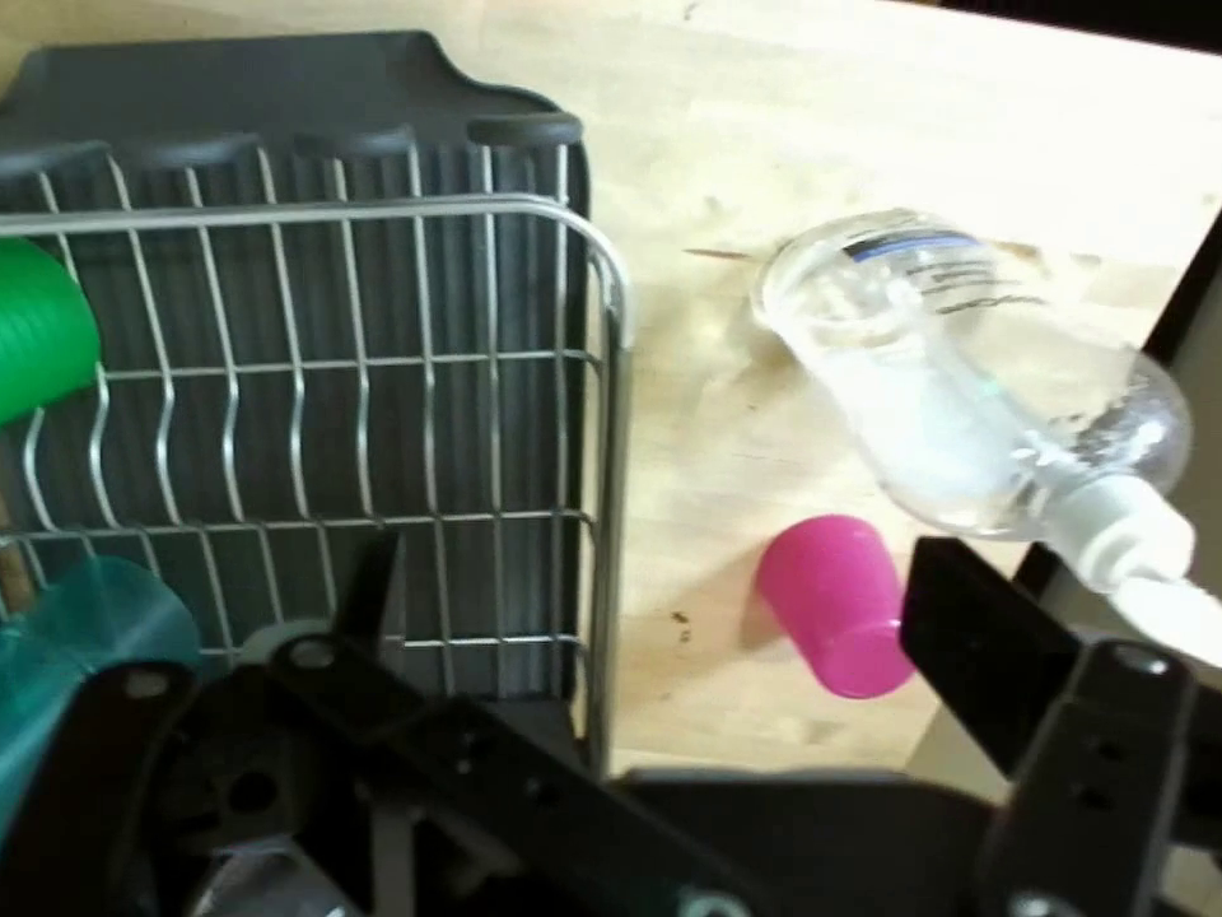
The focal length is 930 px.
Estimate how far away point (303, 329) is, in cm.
42.9
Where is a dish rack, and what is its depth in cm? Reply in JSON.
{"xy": [334, 252], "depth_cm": 41.1}
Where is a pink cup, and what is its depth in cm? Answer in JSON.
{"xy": [826, 575], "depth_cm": 50.9}
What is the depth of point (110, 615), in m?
0.46
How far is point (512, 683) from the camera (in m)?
0.54
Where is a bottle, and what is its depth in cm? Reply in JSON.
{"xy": [1018, 418], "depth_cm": 30.6}
